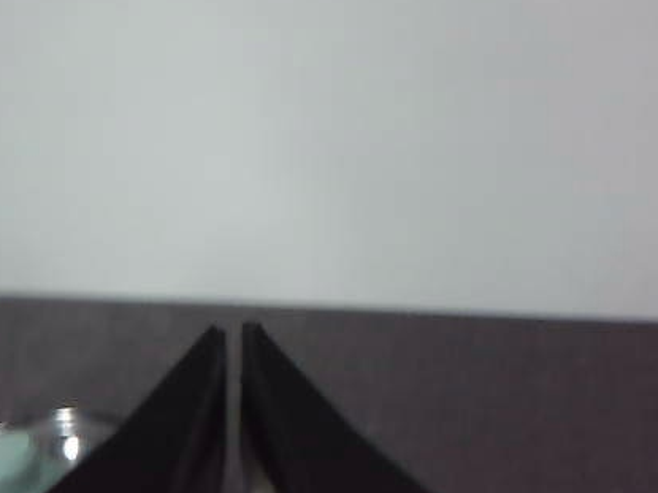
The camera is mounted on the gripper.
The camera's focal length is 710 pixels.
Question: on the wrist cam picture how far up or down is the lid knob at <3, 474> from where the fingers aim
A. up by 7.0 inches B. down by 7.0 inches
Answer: B. down by 7.0 inches

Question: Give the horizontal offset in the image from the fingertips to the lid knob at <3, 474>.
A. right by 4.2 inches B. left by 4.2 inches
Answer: B. left by 4.2 inches

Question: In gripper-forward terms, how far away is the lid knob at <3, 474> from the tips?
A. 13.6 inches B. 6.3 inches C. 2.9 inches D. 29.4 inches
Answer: B. 6.3 inches

